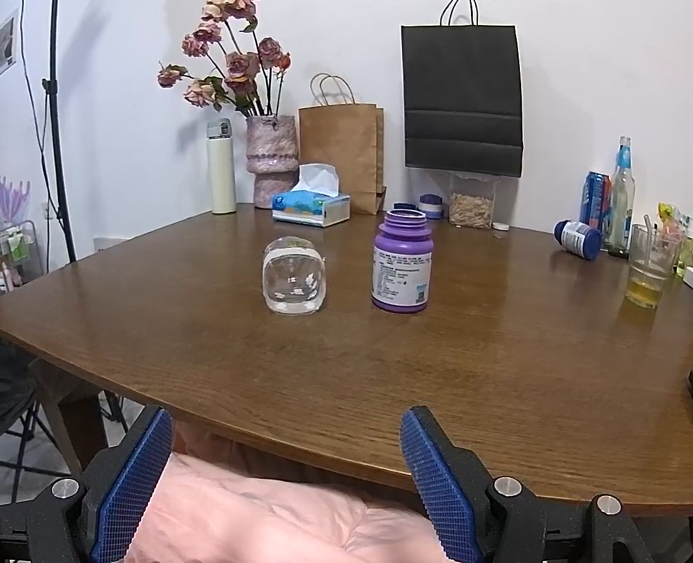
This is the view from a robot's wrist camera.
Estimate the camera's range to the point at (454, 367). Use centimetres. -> 31.0
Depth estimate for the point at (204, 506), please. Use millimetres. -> 193
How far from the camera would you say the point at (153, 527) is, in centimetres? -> 17.2
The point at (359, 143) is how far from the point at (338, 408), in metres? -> 0.745
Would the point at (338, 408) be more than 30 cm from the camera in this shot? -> No
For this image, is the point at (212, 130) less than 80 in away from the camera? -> Yes
